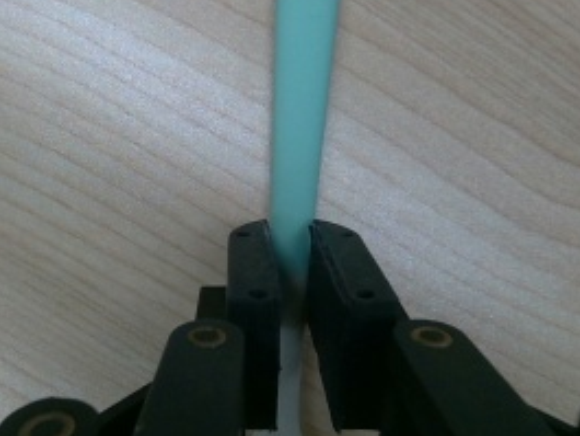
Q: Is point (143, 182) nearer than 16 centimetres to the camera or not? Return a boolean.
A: true
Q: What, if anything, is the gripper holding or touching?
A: It is holding a long, smooth mint-green object that looks like a handle.
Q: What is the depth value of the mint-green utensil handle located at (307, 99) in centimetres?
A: approx. 9.2 centimetres
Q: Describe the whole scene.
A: The view looks down on a pale surface with a wood-grain pattern. Two black jaws with brass-coloured fittings reach in from the bottom edge and close around a slim mint-green object that runs up past the top of the frame. Nothing else is lying on the visible part of the surface.
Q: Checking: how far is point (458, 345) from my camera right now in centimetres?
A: approx. 6.9 centimetres
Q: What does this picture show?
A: A black robotic gripper has its two jaws around a long, smooth mint-green object above a light wood-grain surface.
